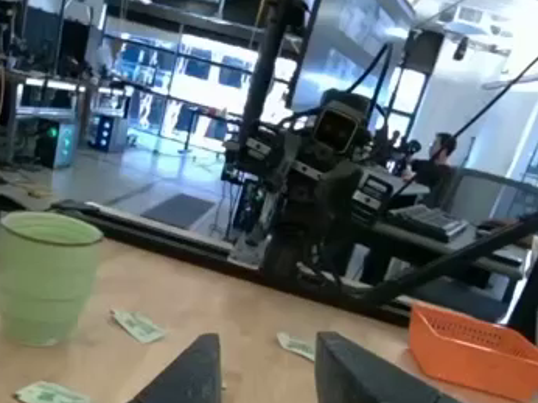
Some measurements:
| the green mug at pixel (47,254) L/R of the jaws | left |
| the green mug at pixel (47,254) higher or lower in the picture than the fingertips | higher |
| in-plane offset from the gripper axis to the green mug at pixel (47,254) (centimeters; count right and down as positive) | (-14.9, 7.8) |
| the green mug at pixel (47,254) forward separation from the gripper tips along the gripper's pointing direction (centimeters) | 28.6 |
